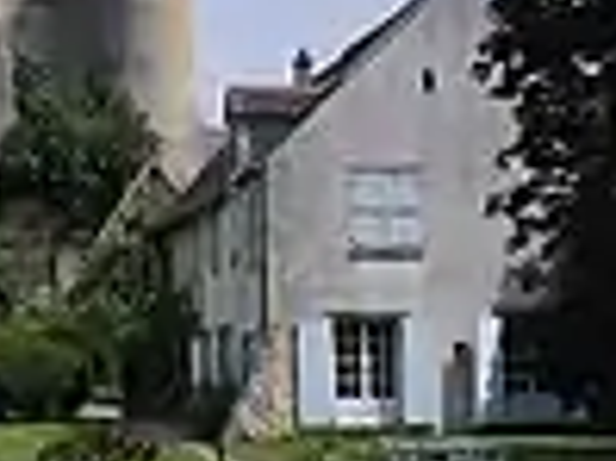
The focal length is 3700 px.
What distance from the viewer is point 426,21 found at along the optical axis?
4241 cm

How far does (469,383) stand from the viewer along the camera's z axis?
42825 mm

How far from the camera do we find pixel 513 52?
33828mm

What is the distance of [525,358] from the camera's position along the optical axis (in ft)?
115

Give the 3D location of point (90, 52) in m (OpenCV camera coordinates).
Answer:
(-3.85, -3.14, 65.57)

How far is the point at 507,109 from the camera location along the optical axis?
141 ft

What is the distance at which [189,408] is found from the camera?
44.1 m

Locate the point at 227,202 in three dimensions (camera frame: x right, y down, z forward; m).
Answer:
(-0.95, -0.33, 43.21)

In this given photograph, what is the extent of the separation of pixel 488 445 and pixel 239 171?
7353 mm

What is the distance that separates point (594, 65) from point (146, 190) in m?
22.6

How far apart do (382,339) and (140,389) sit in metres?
4.93

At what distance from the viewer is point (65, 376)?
4683cm

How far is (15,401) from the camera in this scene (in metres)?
46.8

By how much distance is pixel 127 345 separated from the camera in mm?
46910

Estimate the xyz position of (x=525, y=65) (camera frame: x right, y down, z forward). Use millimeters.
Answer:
(1928, -1478, 33808)
